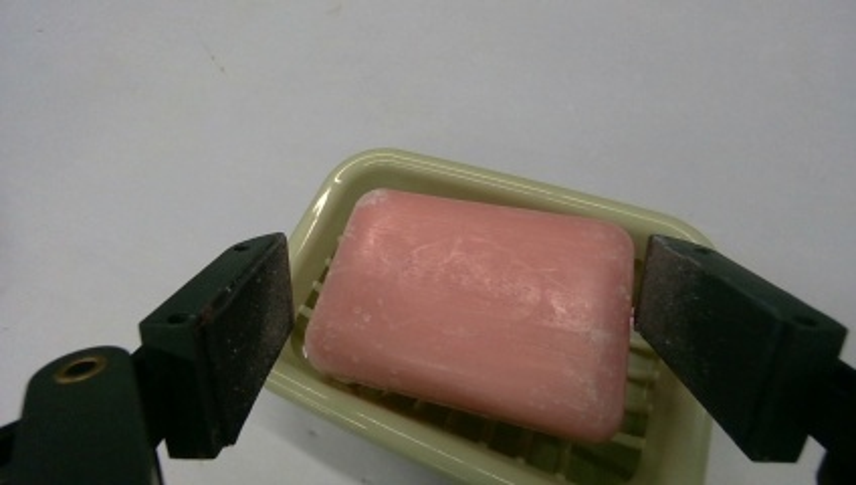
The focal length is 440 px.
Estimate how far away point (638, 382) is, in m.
0.11
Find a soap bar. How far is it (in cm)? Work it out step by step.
Location: (471, 316)
Endpoints: (327, 277), (628, 338)
Apparent size = √((628 − 327)² + (338 − 277)²) = 307 px
True size ≈ 7.4 cm
Depth = focal length × true size / apparent size = 440 × 7.4 / 307 = 10.6 cm
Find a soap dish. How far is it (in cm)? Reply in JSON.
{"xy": [479, 449], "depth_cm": 10.3}
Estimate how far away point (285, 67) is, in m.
0.23
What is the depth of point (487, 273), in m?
0.11
